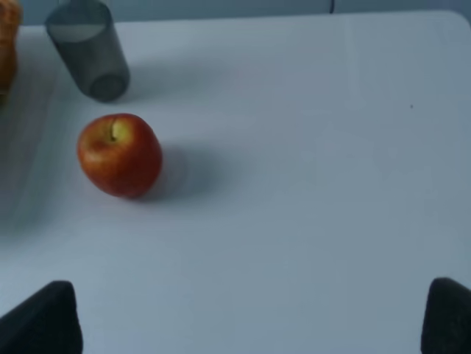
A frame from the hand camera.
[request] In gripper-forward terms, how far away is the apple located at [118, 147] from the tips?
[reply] About 0.291 metres
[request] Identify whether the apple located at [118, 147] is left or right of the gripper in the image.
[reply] Left
